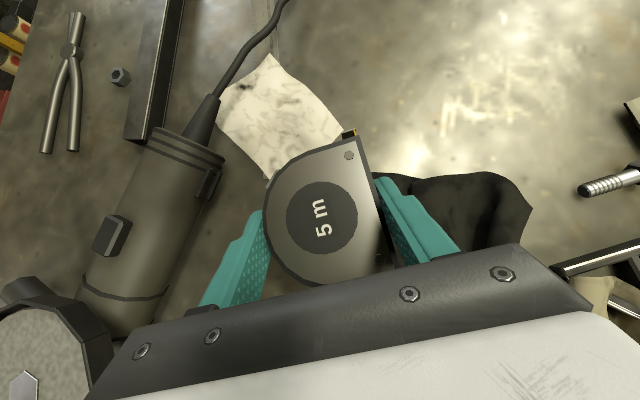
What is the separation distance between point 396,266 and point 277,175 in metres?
0.083

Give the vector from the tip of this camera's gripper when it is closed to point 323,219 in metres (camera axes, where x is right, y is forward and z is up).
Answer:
(0.001, -0.024, -0.006)

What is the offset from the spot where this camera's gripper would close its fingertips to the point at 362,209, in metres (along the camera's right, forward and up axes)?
(0.022, -0.025, 0.000)

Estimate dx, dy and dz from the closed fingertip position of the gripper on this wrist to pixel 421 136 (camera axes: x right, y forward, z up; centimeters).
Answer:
(9.6, 7.6, 6.6)

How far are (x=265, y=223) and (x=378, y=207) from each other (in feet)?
0.212

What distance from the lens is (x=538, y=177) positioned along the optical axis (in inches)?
8.23

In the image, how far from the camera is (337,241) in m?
0.127

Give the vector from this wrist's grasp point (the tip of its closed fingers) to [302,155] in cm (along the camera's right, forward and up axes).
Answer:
(-1.1, -1.3, 3.1)

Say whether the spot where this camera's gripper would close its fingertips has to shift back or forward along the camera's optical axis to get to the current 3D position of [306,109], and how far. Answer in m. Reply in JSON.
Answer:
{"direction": "forward", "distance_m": 0.094}

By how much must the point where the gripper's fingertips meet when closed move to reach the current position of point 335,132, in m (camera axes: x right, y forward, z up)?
(0.015, 0.088, 0.073)

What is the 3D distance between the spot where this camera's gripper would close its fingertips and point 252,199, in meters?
0.118

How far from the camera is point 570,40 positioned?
0.220m

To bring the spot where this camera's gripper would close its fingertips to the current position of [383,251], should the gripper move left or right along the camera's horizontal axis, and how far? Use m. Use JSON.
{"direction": "right", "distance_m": 0.032}

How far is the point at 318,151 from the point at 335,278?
0.071 m

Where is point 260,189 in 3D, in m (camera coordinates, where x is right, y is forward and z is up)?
(-0.062, 0.247, 0.011)

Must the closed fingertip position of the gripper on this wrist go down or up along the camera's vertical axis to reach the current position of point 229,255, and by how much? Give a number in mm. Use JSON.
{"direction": "down", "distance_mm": 22}

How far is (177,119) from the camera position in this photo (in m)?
0.273

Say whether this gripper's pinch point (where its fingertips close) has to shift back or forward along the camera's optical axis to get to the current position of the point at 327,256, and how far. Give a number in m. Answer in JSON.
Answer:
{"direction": "back", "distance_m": 0.026}

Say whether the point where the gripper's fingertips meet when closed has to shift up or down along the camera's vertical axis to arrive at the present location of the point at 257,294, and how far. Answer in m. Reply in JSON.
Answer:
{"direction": "down", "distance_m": 0.039}

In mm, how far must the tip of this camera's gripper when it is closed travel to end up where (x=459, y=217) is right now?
137
